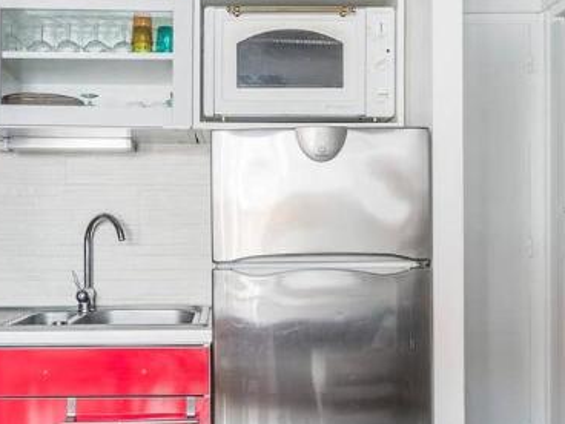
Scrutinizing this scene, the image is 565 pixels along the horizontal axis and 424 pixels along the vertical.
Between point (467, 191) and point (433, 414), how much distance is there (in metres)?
1.80

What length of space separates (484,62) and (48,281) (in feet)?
7.31

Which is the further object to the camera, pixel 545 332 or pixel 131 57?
pixel 545 332

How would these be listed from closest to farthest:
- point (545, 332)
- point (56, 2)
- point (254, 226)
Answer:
point (254, 226) → point (56, 2) → point (545, 332)

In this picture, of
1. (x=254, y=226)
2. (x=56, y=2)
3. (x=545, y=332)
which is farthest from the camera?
(x=545, y=332)

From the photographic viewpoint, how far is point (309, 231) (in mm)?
2071

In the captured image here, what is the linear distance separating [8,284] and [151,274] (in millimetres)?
518

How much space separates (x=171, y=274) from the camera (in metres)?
2.89

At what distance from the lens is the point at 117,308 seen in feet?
9.25

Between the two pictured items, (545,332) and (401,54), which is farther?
(545,332)

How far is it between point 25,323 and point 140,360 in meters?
0.64

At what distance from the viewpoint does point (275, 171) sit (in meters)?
2.07

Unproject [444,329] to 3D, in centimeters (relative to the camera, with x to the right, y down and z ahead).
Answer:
(43, 32, 215)

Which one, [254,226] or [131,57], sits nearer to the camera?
[254,226]

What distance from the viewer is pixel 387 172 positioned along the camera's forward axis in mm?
2092

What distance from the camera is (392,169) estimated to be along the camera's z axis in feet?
6.87

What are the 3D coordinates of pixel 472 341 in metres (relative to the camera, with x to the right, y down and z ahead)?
(0.87, 0.60, 3.75)

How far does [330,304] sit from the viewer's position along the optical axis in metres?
2.07

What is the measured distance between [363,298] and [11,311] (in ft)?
4.40

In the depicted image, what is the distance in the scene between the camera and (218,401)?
6.78 feet

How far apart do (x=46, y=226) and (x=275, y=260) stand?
3.75 feet

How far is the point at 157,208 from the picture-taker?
9.48 feet

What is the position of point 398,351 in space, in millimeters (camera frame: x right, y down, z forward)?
(297, 364, 2091)
